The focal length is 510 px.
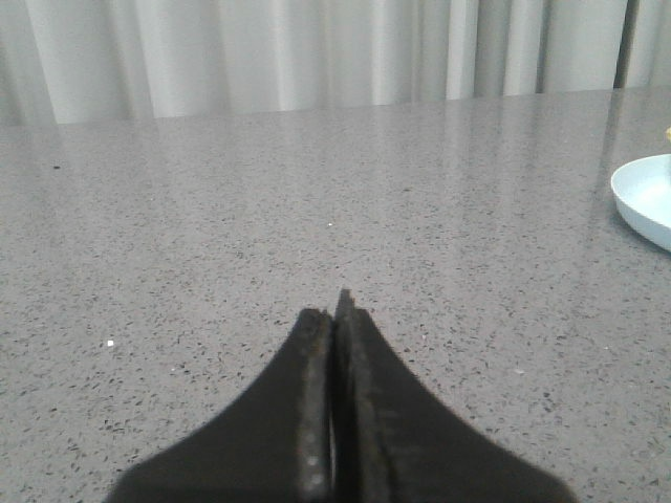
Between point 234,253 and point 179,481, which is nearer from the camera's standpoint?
point 179,481

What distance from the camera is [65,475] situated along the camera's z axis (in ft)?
0.604

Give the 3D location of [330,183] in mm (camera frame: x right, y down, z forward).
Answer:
(-5, -38, 443)

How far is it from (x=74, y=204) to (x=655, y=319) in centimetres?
41.5

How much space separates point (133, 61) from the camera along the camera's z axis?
70.3cm

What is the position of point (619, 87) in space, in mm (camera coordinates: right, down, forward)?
(419, -209, 768)

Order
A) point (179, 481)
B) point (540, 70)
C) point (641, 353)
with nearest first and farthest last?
point (179, 481) → point (641, 353) → point (540, 70)

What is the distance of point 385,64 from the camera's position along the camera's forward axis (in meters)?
0.708

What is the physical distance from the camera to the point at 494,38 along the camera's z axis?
28.45 inches

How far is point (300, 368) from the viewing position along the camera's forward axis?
0.292ft

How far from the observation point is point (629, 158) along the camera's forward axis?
457 millimetres

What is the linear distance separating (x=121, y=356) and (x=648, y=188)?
36.3 cm

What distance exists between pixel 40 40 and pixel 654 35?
2.731 feet

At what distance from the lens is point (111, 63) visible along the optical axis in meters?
0.706

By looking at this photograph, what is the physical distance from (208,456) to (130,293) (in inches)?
10.00

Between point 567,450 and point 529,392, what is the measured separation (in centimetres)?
2.9

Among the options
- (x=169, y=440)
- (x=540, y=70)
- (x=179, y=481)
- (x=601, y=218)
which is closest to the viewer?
(x=179, y=481)

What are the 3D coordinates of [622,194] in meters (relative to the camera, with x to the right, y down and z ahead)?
(0.195, -0.023, 0.354)

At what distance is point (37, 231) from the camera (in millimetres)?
382

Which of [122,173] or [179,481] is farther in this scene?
[122,173]

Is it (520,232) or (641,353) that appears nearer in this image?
(641,353)

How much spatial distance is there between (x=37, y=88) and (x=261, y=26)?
31.8 centimetres

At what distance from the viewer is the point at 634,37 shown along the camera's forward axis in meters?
0.726
